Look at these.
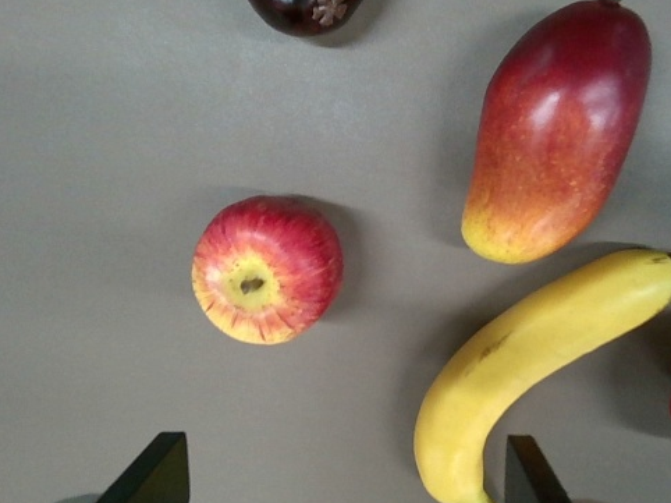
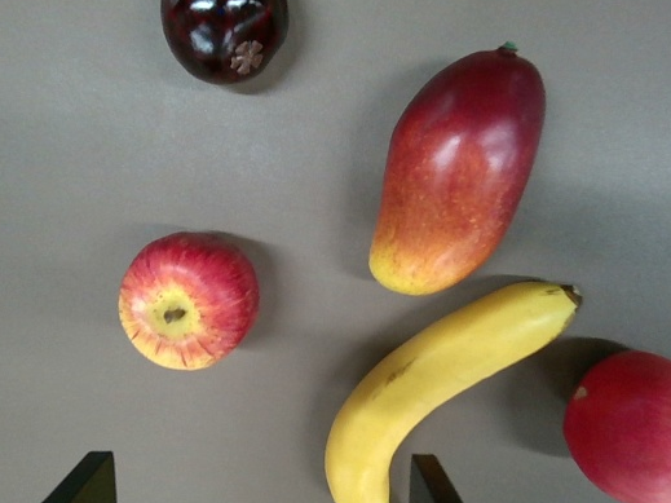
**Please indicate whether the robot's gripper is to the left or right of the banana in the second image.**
left

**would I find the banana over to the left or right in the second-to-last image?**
right

